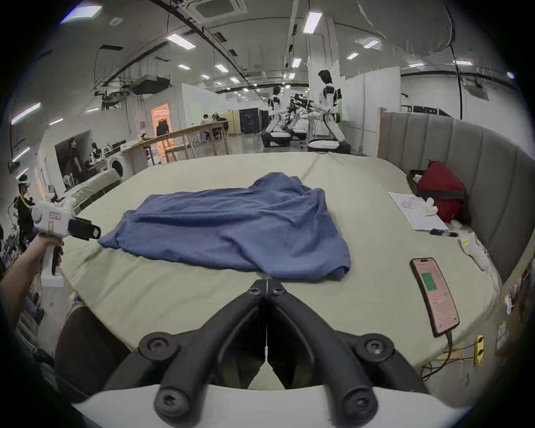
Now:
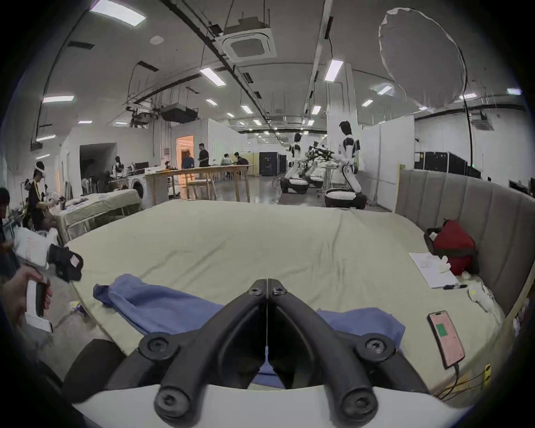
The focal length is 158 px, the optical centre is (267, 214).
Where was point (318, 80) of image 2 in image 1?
[296, 33]
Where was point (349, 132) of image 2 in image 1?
[329, 81]
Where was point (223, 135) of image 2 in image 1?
[200, 97]
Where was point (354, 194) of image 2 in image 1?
[337, 143]
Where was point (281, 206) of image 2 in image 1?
[257, 155]
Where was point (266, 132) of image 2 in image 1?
[245, 89]
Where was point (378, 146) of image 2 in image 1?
[362, 97]
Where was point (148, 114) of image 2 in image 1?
[118, 93]
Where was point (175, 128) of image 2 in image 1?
[148, 100]
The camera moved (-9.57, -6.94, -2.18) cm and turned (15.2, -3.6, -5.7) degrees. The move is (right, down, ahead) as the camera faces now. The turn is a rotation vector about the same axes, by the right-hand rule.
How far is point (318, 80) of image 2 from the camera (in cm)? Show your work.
Match in image 1: (296, 33)
Lens distortion: too large to triangulate
Depth ≈ 496.2 cm
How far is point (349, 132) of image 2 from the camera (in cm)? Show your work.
Match in image 1: (329, 81)
Lens distortion: too large to triangulate
Depth ≈ 215.3 cm
